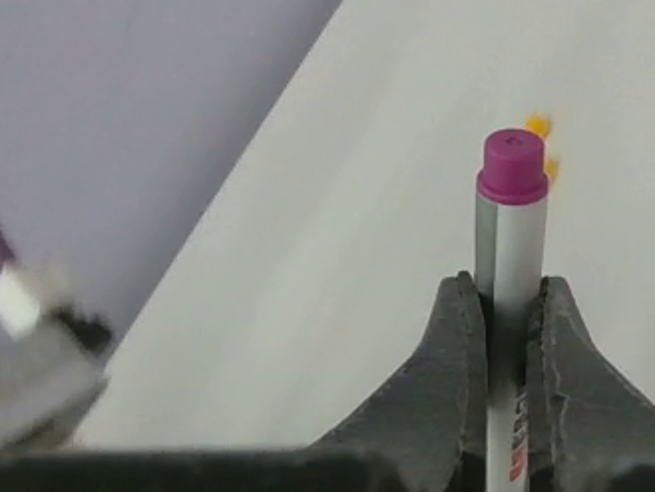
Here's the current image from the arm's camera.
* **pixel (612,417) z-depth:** 3.3 inches
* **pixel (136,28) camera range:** 32.5 inches
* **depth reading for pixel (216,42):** 33.6 inches
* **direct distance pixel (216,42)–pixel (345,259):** 13.4 inches
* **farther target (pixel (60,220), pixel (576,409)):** Pixel (60,220)
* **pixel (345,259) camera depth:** 23.9 inches
